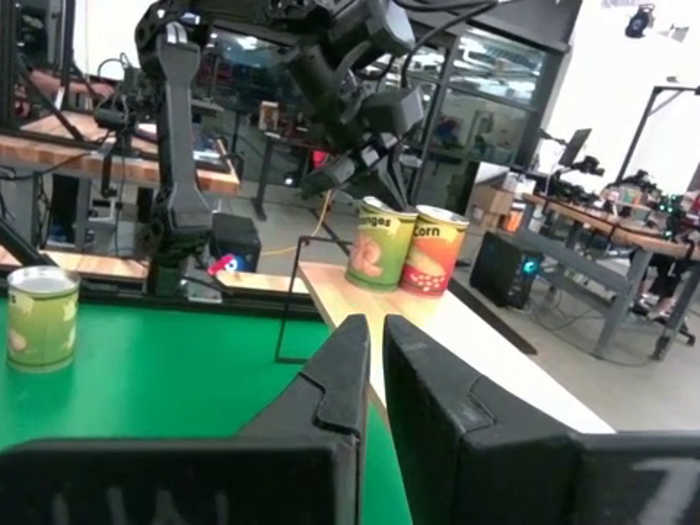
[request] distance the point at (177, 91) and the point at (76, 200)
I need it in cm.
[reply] 122.5
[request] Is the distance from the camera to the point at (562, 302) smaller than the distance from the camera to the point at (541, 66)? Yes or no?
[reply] yes
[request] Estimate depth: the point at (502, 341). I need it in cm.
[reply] 51.8
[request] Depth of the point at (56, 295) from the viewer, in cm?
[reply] 49.3
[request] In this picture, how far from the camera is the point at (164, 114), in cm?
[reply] 65.5
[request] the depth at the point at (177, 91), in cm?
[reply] 65.4
